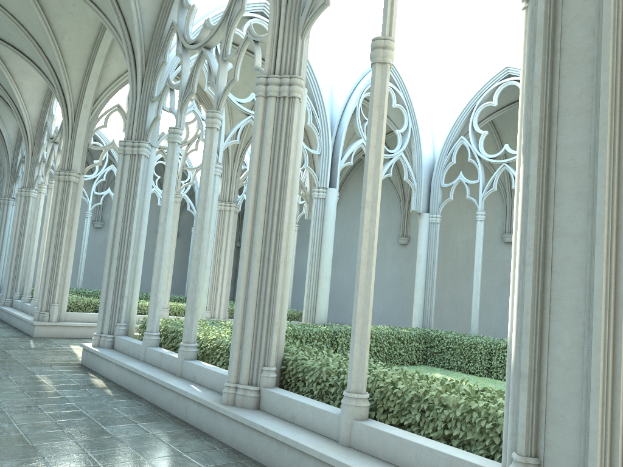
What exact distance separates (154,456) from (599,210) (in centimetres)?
429

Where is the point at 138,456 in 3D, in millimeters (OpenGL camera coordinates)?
(-1600, -2061, -4988)

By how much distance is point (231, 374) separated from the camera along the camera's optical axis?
5.86 meters

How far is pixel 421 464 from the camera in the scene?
4.03 meters

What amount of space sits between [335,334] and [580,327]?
8587mm

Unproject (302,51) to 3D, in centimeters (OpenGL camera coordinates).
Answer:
(-10, 212, -627)

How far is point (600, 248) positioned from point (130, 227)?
8.17 m

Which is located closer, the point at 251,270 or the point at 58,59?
the point at 251,270

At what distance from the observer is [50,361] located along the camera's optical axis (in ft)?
31.6

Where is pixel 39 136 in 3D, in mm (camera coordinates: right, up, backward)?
(-8568, 3061, -17017)

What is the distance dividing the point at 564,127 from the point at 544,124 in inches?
4.5

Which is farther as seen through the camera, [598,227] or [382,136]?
[382,136]

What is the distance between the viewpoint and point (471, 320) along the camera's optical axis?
1362 centimetres

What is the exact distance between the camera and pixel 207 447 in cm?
544

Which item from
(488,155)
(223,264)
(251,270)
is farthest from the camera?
(223,264)

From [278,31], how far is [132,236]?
4898mm

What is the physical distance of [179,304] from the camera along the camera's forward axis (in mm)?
15702

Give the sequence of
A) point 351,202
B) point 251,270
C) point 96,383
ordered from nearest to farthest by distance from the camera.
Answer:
point 251,270
point 96,383
point 351,202

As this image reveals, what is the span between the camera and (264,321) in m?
5.87

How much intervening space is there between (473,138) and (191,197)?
18.5m

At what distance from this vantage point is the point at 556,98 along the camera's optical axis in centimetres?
339

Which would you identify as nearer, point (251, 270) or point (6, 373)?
point (251, 270)

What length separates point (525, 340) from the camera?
326 cm
